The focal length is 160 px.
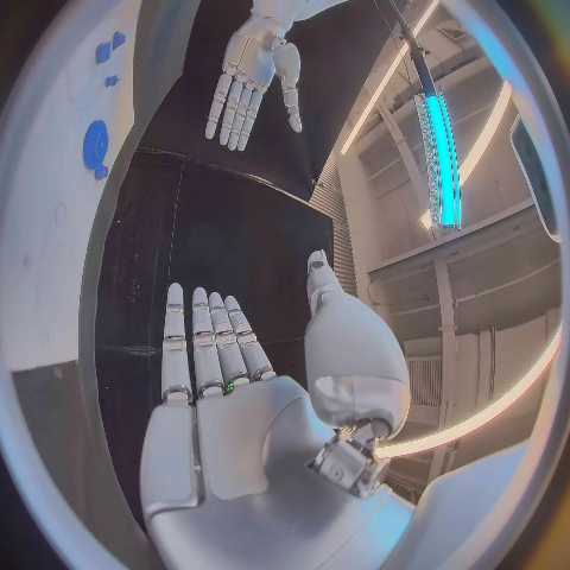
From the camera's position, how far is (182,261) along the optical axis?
657 millimetres

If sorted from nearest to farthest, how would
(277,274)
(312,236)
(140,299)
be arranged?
(140,299) → (277,274) → (312,236)

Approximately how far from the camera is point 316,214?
1.135 m

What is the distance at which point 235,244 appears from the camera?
79.5cm

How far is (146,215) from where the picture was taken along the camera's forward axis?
59.1 centimetres

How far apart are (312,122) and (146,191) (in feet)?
3.083

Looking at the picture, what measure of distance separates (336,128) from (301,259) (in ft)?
2.304

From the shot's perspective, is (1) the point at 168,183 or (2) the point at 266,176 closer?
(1) the point at 168,183

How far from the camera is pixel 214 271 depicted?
0.726 meters

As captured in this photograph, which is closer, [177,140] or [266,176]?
[177,140]

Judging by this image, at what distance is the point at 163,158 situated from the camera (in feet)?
2.102

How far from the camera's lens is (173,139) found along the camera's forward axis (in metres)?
0.627

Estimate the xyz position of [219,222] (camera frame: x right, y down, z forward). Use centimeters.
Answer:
(-31.5, -25.7, 76.2)

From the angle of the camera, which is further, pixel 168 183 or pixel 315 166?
pixel 315 166

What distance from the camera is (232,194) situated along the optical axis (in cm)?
81.4

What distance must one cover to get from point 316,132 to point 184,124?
0.738 meters

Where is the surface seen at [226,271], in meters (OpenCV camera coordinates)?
(-0.266, -0.054, 0.756)

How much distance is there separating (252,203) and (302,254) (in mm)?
401

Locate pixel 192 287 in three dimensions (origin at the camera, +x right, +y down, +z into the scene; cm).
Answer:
(-39.1, 1.0, 65.3)

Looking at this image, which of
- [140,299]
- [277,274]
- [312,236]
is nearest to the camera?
[140,299]

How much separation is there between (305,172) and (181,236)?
2.707ft

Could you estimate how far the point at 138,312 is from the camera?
554mm

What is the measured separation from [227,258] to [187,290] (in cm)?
23.2
